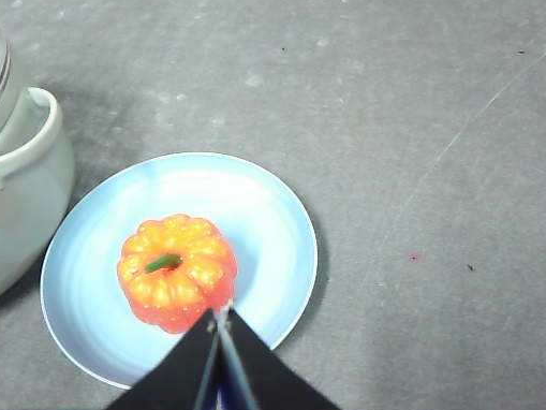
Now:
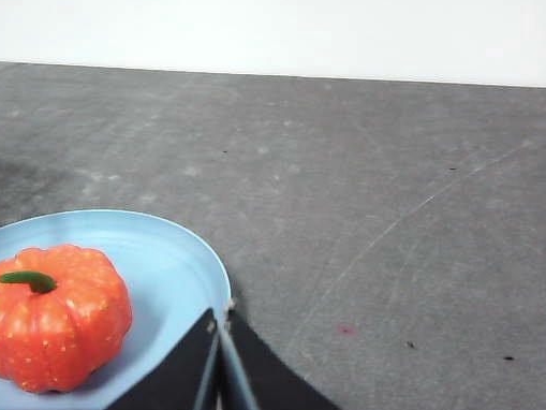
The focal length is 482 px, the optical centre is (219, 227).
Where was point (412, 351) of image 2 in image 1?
[471, 274]
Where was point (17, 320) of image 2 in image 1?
[161, 293]
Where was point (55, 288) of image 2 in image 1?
[181, 262]
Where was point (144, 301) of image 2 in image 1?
[238, 241]
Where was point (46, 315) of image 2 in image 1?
[181, 287]
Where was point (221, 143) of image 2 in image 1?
[278, 36]
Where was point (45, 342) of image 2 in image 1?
[185, 309]
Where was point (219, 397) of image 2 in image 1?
on the gripper
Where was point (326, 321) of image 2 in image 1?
[397, 249]
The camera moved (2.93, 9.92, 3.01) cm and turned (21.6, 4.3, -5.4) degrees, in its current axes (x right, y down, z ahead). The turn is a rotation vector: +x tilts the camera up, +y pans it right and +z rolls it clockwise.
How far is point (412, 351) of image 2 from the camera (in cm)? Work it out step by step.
Match in image 1: (471, 274)
Lens distortion: small
With the camera's turn undone = (471, 274) rotated by (-21.6, -4.3, 5.4) degrees = (439, 494)
Shift in y = 494 - 351 = 143 px
Pixels from centre = 494 - 227 = 267 px
Depth = (focal length * move down - pixels from centre * move ahead) / shift = (482 * 9.92 - 267 * 3.01) / 143 = (4781.44 - 803.67) / 143 = 3977.77 / 143 = 27.8 cm
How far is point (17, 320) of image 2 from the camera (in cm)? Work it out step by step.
Match in image 1: (161, 293)
Lens distortion: small
With the camera's turn undone = (161, 293) rotated by (-21.6, -4.3, 5.4) degrees = (97, 492)
Shift in y = 492 - 320 = 172 px
Pixels from centre = 492 - 227 = 265 px
Depth = (focal length * move down - pixels from centre * move ahead) / shift = (482 * 9.92 - 265 * 3.01) / 172 = (4781.44 - 797.65) / 172 = 3983.79 / 172 = 23.2 cm
